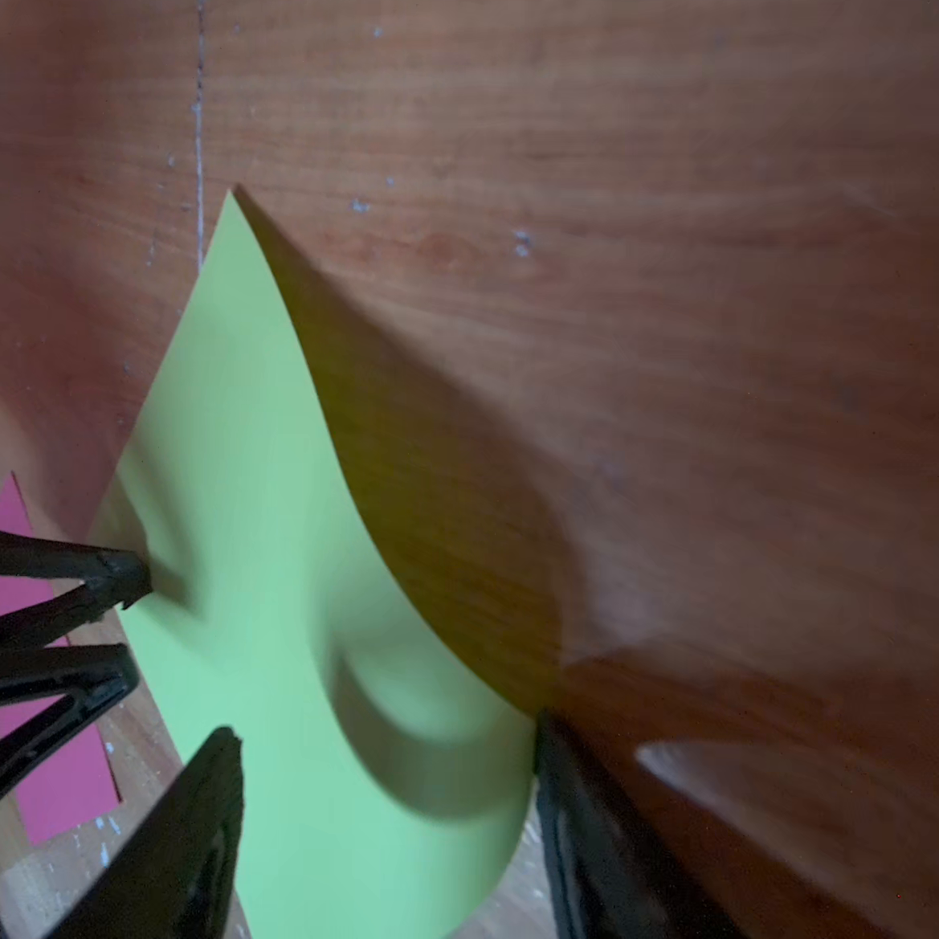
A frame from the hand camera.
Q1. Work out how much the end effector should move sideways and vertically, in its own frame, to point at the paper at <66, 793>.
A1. left: 159mm, down: 168mm

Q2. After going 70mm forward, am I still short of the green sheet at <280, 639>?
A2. nope

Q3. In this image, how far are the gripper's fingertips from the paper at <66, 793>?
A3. 252mm

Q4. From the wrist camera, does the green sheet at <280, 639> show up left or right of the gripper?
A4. left

